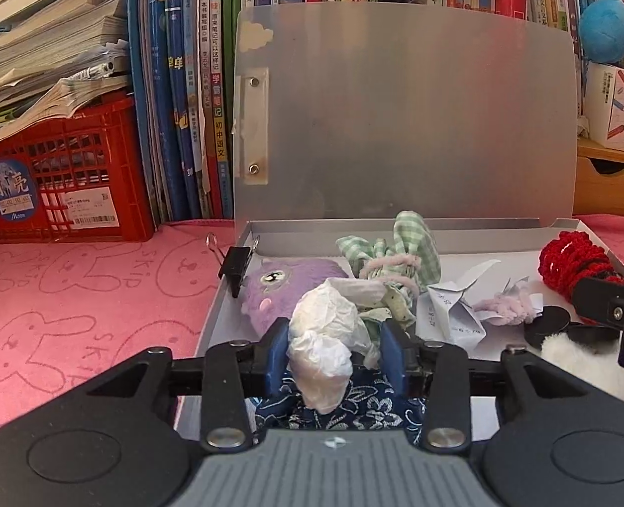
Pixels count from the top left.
<question>Locate a black binder clip with one point. Write can't see it for anything that's not in the picture.</question>
<answer>(237, 266)</answer>
<question>Where in the image can you see the open grey box? Write can't see it for anything that's not in the picture.</question>
<answer>(226, 306)</answer>
<question>So which is further, pixel (335, 343) or pixel (352, 18)?</question>
<answer>Pixel (352, 18)</answer>
<question>Where in the image can you see a blue floral fabric? Write can't see it for anything that's not in the picture.</question>
<answer>(353, 408)</answer>
<question>Point to the purple plush. Write can't see it for anything that's not in the picture.</question>
<answer>(278, 288)</answer>
